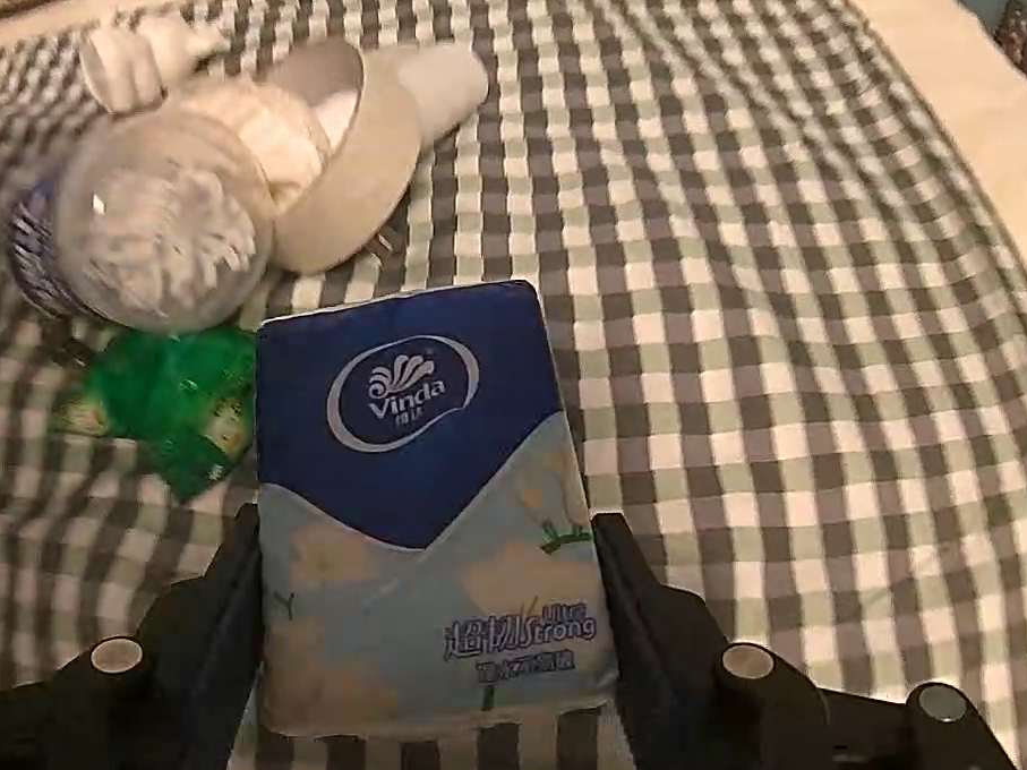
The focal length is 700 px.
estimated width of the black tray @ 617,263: no black tray in this image
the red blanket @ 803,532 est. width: not in view
